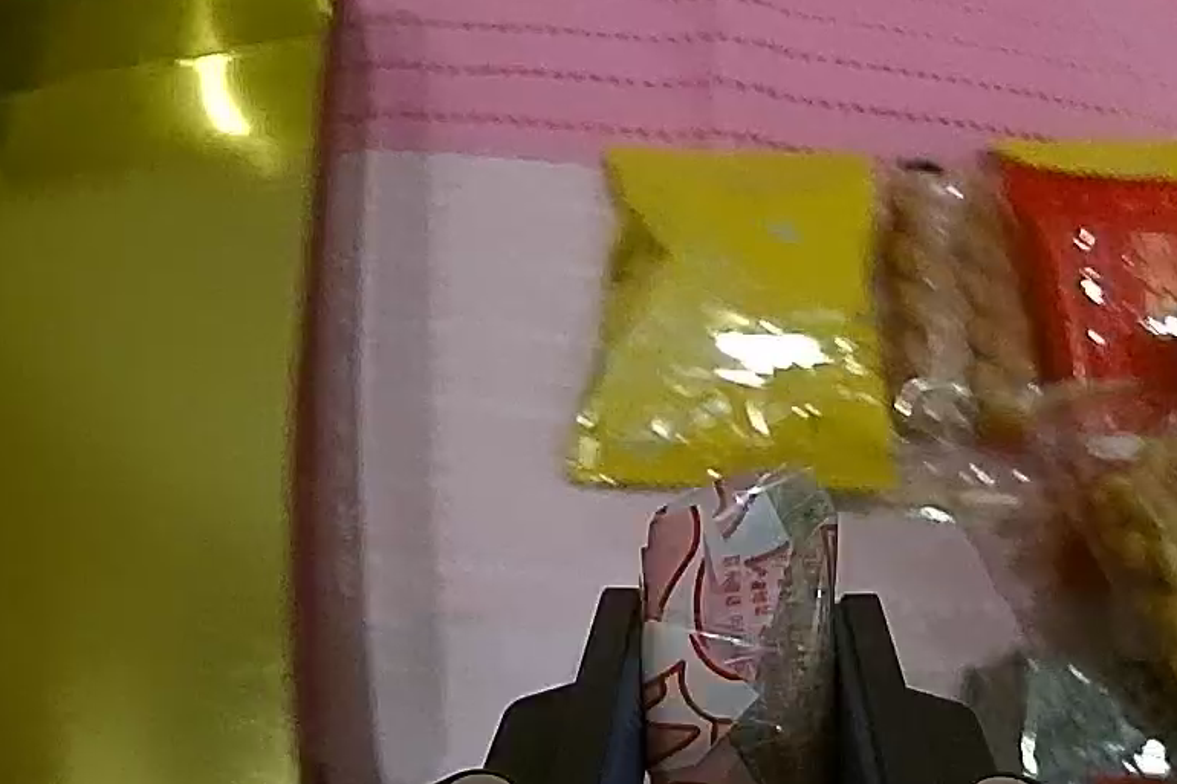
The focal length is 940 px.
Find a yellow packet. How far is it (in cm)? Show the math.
Pixel: (743, 355)
Endpoints: (602, 316), (875, 323)
Apparent size = √((875 − 602)² + (323 − 316)²) = 273 px
Actual size ≈ 6.5 cm
Depth = focal length × actual size ÷ apparent size = 940 × 6.5 ÷ 273 = 22.4 cm
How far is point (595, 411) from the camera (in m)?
0.21
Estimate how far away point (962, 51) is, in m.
0.30
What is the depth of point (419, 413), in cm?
21.8
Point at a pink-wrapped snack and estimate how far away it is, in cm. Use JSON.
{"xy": [734, 693], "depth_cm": 10.2}
